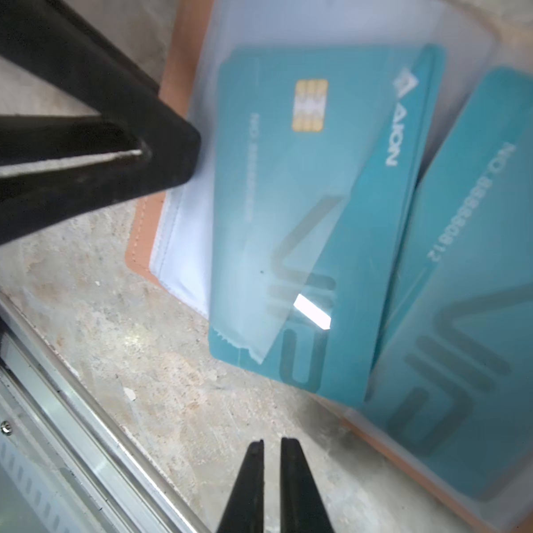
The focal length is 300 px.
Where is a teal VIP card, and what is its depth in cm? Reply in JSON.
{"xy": [324, 115], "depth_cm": 7.7}
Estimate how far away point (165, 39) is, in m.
0.106
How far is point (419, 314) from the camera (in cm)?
7.9
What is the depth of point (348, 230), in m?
0.081
